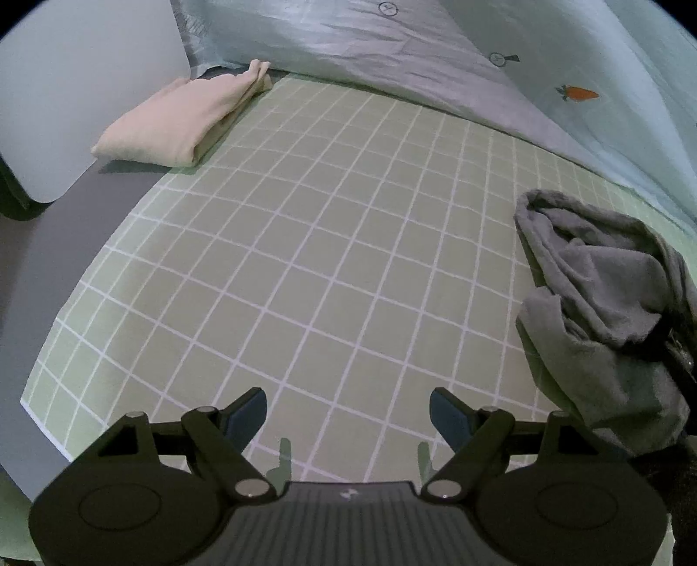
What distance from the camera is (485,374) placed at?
22.6cm

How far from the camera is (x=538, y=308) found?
0.782 feet

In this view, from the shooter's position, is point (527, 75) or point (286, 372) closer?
point (286, 372)

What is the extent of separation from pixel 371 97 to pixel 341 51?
96mm

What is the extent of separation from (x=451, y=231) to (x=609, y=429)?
0.230 m

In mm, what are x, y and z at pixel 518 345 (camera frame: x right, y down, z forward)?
(134, 24, 240)

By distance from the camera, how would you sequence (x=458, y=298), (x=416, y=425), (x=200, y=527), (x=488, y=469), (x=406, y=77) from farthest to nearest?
(x=406, y=77), (x=458, y=298), (x=416, y=425), (x=488, y=469), (x=200, y=527)

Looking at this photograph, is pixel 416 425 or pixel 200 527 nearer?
pixel 200 527

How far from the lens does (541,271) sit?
27.9cm

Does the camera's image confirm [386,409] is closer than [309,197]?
Yes

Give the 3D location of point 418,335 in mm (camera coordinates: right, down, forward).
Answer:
(49, 15, 239)

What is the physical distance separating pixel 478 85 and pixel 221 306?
47.7 cm

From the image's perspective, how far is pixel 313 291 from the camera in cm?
25.1

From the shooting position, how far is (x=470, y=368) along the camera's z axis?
0.228 m

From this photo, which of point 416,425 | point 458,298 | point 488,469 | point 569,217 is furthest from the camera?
point 569,217

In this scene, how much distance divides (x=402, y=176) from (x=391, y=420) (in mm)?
247

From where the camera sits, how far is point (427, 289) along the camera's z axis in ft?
0.848

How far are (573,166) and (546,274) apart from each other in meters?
0.273

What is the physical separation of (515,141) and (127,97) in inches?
23.07

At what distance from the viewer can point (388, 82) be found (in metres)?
0.402

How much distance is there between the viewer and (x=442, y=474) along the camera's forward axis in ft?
0.210

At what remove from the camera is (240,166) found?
12.47 inches

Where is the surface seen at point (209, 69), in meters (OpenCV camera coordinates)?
(-0.269, -0.462, 0.444)
